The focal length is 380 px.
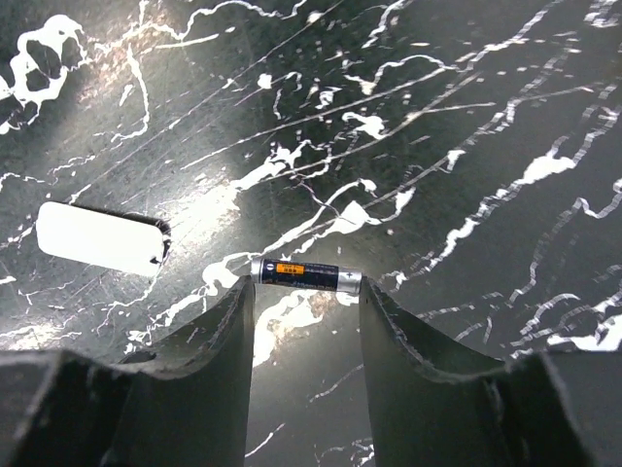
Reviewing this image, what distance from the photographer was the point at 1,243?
0.19 m

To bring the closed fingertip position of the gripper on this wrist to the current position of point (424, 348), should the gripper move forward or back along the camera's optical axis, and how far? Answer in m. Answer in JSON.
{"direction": "back", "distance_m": 0.070}

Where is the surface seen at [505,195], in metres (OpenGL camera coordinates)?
(0.104, 0.023, -0.207)

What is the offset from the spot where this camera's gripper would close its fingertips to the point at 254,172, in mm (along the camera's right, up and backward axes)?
(-29, 52, -41)

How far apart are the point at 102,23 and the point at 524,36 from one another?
19.7 cm

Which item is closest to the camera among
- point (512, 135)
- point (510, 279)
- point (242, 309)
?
point (242, 309)

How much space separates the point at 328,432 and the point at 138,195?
0.596 feet

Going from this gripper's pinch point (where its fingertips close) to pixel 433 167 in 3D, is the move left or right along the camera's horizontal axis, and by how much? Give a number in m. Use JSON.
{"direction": "right", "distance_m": 0.064}

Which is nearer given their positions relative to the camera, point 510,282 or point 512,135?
point 512,135

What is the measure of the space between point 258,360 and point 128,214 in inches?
5.87

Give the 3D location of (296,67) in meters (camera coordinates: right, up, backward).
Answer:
(-0.008, 0.080, -0.179)

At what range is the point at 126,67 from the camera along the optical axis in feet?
0.56

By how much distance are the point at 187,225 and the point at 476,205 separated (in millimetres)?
155

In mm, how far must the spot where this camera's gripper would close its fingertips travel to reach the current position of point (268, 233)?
60

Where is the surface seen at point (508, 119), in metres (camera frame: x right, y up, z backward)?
(0.100, 0.061, -0.195)

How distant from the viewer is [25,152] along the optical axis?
177 millimetres

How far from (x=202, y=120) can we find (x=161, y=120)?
19 millimetres

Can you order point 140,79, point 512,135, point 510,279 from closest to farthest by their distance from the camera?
point 140,79, point 512,135, point 510,279

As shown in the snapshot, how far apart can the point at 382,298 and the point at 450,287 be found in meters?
0.12

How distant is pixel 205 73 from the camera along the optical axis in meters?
0.17

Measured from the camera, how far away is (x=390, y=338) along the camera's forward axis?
8.9 cm

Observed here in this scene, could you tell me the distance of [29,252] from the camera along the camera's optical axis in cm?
19.1

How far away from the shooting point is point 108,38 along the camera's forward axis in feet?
0.55

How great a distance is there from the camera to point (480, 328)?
0.23m

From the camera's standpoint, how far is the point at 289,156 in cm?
19.0

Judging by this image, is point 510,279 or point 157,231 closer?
point 157,231

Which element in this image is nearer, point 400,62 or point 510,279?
point 400,62
